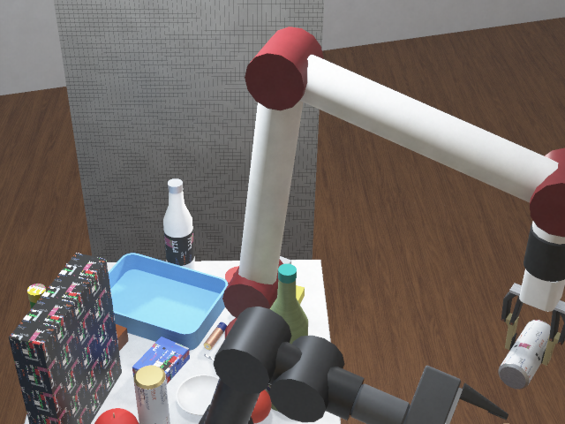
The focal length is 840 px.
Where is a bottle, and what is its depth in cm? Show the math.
Pixel: (178, 228)
Edge pixels: (163, 225), (191, 223)
Apparent size = sqrt((191 - 163)^2 + (225 - 223)^2) = 28 px
Actual size: about 5.8 cm
Depth = focal length * actual size / apparent size = 840 * 5.8 / 28 = 174.0 cm
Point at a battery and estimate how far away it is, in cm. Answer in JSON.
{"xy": [214, 336], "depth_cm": 164.0}
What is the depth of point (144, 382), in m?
1.386
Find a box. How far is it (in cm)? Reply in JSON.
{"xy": [69, 346], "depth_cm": 134.3}
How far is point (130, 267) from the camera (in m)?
1.816
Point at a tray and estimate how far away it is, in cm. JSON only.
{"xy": [165, 299], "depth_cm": 174.5}
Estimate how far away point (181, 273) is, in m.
1.774
